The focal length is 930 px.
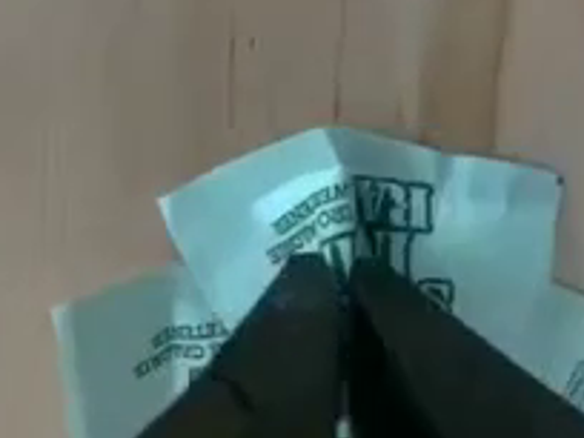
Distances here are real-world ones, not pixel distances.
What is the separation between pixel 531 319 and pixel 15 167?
0.071 m

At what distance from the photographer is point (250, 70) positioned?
115 millimetres

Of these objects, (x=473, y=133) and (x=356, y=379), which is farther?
(x=473, y=133)

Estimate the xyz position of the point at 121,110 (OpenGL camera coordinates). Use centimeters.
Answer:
(-2.2, 1.4, -11.6)

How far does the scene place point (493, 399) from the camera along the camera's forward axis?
7.4 cm

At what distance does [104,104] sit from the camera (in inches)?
4.54

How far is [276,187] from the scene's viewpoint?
0.376 ft

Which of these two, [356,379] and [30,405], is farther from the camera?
[30,405]

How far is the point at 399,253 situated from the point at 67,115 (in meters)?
0.046

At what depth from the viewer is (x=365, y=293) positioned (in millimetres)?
99

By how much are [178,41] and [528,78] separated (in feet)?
0.148

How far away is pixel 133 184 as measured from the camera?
0.120 meters

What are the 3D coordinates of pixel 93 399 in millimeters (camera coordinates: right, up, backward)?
(-27, -24, -127)

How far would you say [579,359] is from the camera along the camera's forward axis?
13.3cm

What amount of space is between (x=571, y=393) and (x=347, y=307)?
0.052 metres

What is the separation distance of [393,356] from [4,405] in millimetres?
71

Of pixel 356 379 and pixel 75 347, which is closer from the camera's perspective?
pixel 356 379

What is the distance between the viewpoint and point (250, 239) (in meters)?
0.117

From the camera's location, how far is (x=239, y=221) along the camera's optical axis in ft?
0.381

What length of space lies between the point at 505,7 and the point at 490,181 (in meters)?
0.022

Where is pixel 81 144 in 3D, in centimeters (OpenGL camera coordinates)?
(-2.7, 1.0, -11.7)
